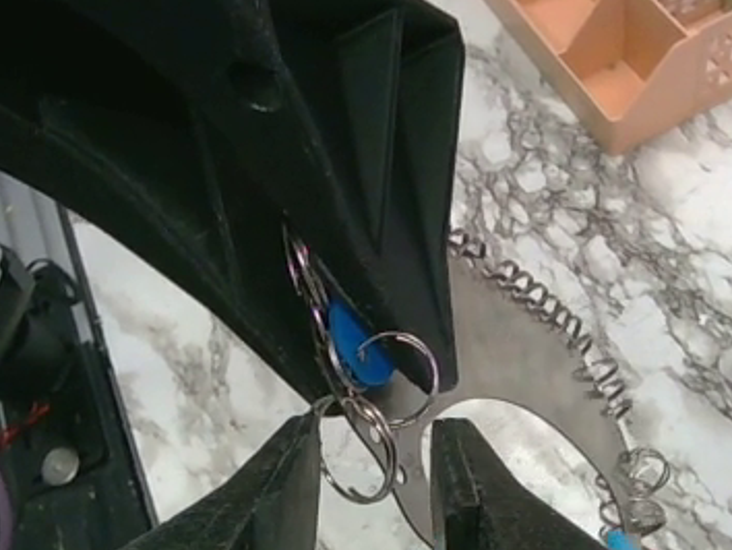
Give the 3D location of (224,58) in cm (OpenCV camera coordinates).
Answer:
(-2.1, -3.3, 12.7)

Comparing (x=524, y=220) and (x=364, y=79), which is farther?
(x=524, y=220)

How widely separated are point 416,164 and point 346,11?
36 mm

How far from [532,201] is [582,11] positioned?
18.1cm

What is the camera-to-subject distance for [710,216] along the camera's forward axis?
1.900 feet

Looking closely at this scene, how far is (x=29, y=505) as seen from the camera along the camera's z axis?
598mm

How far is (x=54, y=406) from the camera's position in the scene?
2.072 feet

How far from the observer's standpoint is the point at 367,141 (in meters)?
0.160

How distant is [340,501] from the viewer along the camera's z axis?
0.542 metres

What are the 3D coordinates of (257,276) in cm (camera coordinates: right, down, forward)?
(-2.2, 0.0, 17.2)

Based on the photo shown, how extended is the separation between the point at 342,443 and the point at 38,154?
43.8cm

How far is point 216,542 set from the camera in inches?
3.36

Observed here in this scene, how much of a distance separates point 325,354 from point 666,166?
50.7cm

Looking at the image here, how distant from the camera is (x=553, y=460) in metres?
0.516

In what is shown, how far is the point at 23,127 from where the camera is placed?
0.142 metres

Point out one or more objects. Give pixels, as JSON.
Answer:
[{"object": "coiled chain", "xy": [557, 307]}]

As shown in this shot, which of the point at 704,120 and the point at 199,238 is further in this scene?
the point at 704,120

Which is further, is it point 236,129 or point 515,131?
point 515,131
